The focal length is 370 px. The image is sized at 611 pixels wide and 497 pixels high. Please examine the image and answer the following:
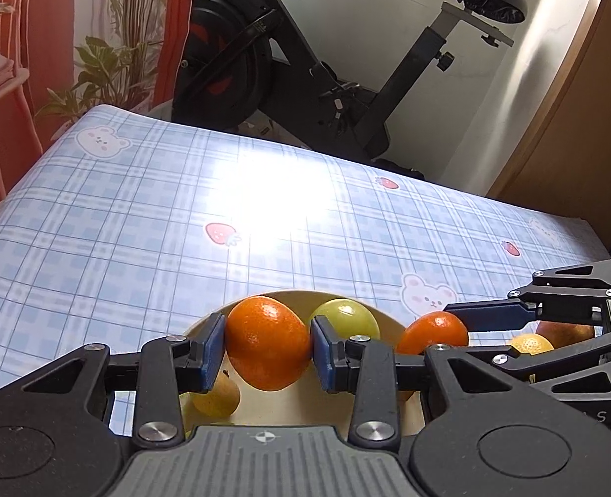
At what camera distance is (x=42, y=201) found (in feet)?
0.855

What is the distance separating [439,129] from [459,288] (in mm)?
1020

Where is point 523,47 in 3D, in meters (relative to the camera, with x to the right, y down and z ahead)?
(0.625, -0.547, 0.785)

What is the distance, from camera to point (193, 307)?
24.3 cm

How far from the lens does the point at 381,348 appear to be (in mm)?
100

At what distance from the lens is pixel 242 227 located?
316 millimetres

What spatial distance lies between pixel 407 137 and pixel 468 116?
0.242 meters

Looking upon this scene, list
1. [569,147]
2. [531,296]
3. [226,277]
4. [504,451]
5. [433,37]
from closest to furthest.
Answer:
[504,451]
[531,296]
[226,277]
[569,147]
[433,37]

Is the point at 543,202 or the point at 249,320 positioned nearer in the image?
the point at 249,320

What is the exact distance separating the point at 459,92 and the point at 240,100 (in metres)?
0.733

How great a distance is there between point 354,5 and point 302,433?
1.346 m

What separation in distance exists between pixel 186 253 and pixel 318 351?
18.2 cm

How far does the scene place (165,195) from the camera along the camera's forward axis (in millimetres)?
313

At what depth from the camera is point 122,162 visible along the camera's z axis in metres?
0.327

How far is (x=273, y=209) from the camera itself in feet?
1.128

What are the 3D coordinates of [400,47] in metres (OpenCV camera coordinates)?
(0.341, -0.683, 1.105)

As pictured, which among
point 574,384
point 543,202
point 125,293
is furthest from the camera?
point 543,202

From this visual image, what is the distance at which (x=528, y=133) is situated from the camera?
0.595 m

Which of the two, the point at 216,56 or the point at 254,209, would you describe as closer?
the point at 254,209

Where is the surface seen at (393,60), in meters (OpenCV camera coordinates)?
(0.320, -0.649, 1.143)

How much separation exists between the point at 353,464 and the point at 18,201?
335 millimetres

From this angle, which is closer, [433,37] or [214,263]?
[214,263]

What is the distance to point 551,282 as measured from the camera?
177mm
